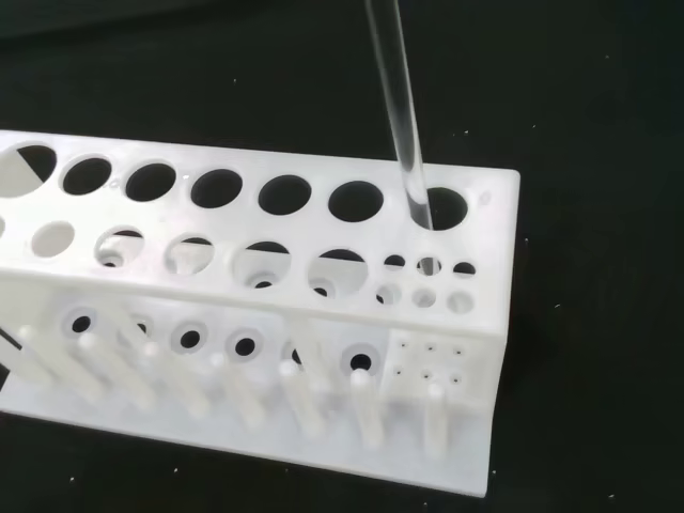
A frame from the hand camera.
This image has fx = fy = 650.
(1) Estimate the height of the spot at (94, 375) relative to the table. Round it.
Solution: Its height is 2 cm.
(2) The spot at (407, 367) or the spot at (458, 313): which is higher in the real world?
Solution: The spot at (458, 313) is higher.
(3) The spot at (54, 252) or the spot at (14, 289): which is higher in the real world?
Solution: It's the spot at (54, 252).
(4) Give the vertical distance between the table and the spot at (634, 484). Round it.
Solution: It's 0 cm up.
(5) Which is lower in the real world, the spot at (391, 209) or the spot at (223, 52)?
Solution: The spot at (223, 52) is lower.
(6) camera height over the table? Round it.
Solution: The camera is at 29 cm.
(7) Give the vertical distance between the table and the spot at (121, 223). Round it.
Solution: Its height is 9 cm.
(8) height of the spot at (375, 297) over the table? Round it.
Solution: It's 9 cm up.
